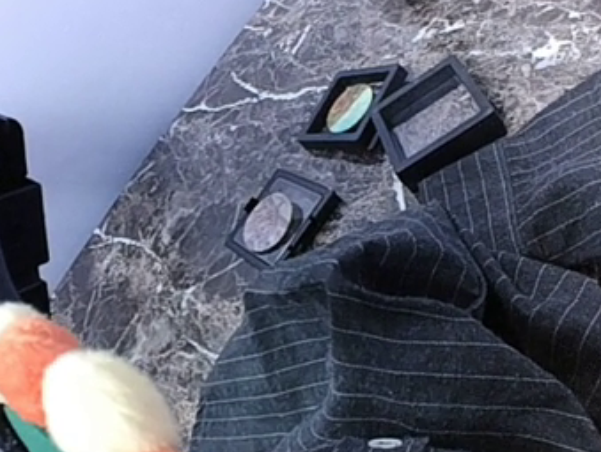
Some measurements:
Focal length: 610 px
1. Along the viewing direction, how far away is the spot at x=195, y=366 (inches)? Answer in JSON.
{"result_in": 15.6}
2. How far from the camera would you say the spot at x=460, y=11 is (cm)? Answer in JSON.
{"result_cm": 42.6}
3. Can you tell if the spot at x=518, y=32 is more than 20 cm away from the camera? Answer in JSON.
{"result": true}
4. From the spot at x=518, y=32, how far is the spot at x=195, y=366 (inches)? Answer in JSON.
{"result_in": 12.2}
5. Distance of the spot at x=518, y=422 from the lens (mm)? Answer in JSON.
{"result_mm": 204}
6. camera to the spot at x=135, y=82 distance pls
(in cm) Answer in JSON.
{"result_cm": 63.0}
